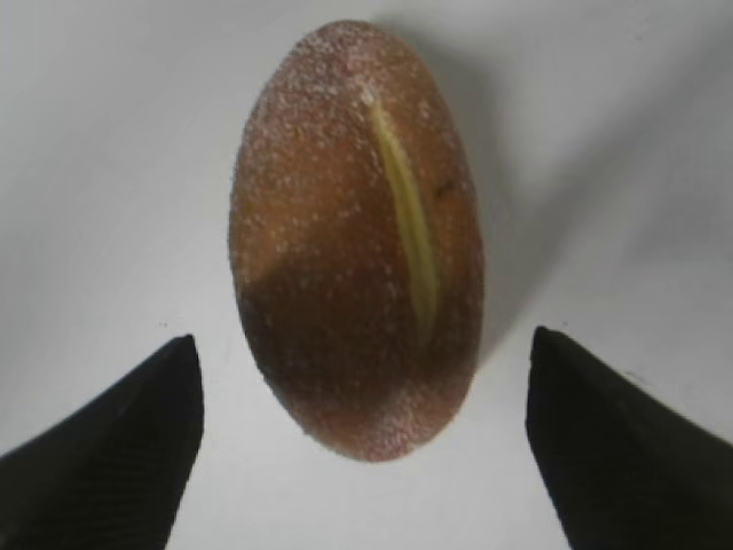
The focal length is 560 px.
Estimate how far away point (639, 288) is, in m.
0.17
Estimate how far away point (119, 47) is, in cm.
20.1
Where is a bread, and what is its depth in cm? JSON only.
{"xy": [356, 234], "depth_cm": 11.9}
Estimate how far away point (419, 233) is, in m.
0.12
